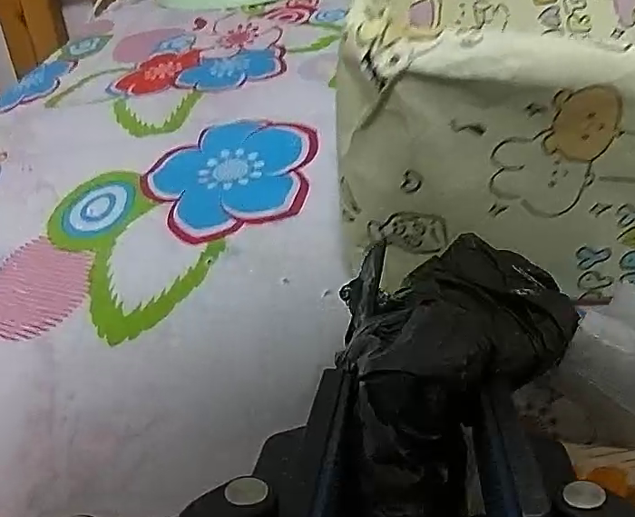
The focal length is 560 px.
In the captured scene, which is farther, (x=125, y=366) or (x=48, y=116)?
(x=48, y=116)

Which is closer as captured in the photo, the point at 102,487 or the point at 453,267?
the point at 453,267

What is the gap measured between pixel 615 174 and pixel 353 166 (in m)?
0.072

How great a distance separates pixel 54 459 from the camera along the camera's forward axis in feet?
0.518

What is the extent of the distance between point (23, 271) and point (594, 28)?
29.2 cm

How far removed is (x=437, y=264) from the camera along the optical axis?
0.435ft

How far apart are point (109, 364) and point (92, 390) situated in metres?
0.011

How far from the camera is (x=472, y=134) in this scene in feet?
0.431

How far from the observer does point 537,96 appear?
12.0cm

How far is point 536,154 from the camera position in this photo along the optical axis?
134 millimetres

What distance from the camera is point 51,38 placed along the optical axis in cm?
63.5

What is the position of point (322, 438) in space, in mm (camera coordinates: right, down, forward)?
(0, 31, 92)

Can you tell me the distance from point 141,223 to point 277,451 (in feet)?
0.548

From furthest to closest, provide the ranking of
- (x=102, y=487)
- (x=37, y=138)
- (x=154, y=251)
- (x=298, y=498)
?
(x=37, y=138)
(x=154, y=251)
(x=102, y=487)
(x=298, y=498)

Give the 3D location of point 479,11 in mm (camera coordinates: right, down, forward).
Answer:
(75, -119, 242)

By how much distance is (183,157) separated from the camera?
0.272 meters

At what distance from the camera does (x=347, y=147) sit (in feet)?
0.475

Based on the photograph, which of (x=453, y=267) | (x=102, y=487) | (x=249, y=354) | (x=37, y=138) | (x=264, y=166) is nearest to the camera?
(x=453, y=267)

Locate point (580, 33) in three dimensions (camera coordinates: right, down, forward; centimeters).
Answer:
(12.7, -11.3, 23.9)

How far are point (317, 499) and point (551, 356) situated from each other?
0.069 metres

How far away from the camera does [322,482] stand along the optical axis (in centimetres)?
8.2

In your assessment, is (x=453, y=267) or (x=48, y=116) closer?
(x=453, y=267)

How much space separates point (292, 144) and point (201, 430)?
15.4 cm
